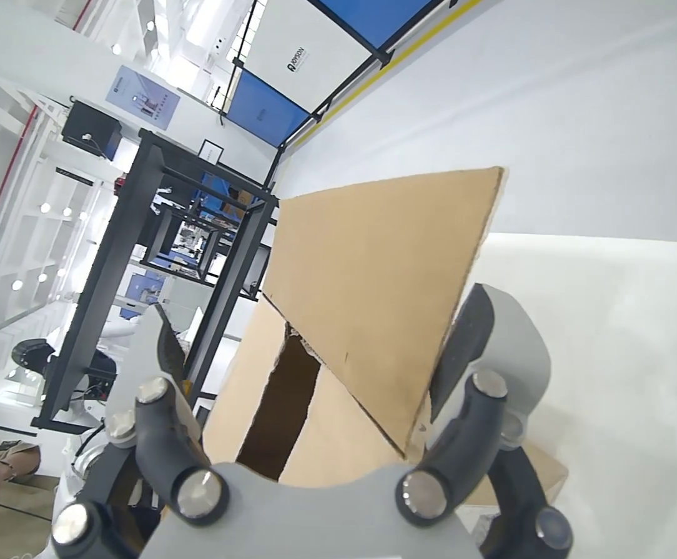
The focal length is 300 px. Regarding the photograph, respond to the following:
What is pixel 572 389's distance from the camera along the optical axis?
213 mm

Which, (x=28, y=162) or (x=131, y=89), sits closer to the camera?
(x=131, y=89)

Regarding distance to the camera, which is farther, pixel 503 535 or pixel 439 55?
pixel 439 55

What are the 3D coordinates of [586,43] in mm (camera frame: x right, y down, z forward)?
(838, -790, 927)

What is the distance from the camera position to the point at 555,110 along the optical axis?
962 mm

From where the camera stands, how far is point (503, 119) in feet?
3.747

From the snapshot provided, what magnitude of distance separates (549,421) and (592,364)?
5.1 centimetres

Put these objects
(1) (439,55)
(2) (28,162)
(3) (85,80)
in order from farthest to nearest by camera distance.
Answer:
1. (2) (28,162)
2. (3) (85,80)
3. (1) (439,55)

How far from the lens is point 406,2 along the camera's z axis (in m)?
1.859

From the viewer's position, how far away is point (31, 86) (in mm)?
2469

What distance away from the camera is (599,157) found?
79.5cm

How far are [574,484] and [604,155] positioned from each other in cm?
94.6

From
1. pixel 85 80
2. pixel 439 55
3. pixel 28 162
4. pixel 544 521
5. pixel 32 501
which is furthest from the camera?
pixel 28 162

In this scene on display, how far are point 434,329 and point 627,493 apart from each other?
0.184 metres

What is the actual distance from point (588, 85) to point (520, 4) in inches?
29.23

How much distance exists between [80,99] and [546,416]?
13.216 ft

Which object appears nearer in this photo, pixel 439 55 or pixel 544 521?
pixel 544 521

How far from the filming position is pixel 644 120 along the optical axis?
0.720 metres

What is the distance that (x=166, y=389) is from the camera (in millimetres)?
77

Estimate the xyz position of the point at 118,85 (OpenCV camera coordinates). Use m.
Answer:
(-2.154, -1.885, 2.724)

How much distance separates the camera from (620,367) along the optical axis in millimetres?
192

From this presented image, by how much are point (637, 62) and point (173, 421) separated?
1.306 m

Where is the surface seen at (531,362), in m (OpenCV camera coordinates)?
(0.049, 0.022, 0.078)
